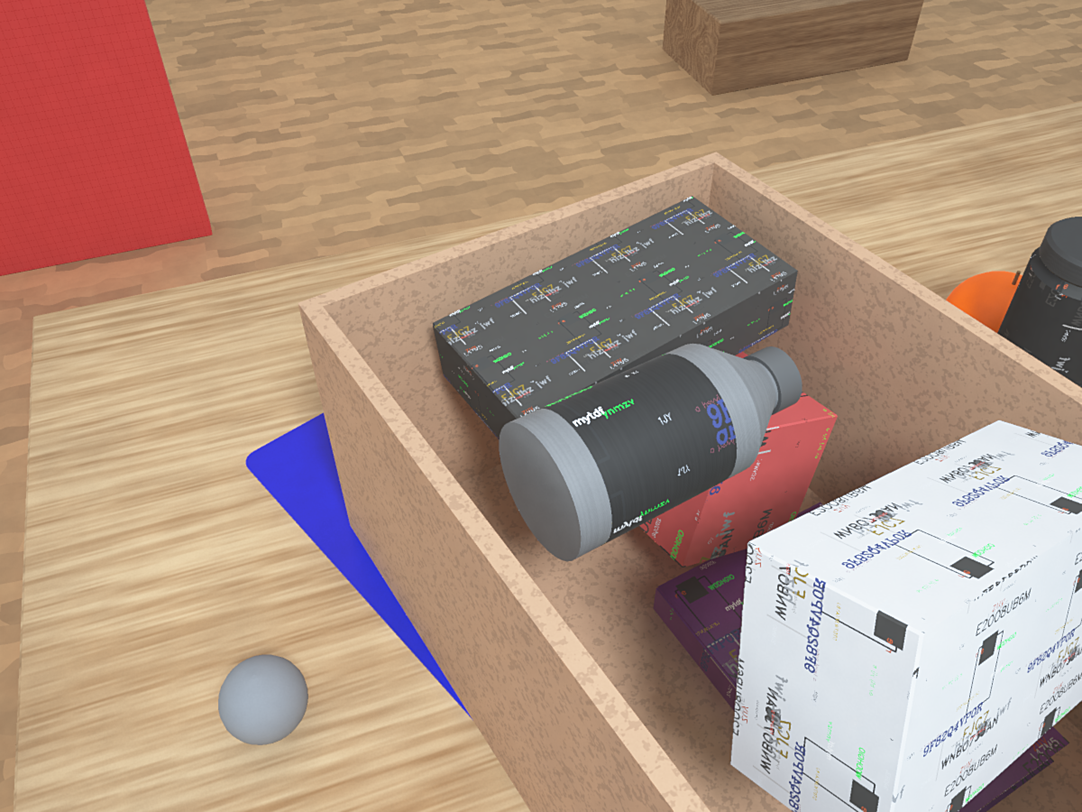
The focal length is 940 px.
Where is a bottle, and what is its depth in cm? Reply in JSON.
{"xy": [641, 442], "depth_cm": 37.4}
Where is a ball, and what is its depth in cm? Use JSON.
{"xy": [262, 699], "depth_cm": 44.4}
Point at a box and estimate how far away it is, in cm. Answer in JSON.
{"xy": [615, 311], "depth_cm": 47.0}
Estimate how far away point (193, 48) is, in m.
3.01
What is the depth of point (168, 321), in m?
0.71
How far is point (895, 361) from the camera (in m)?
0.48
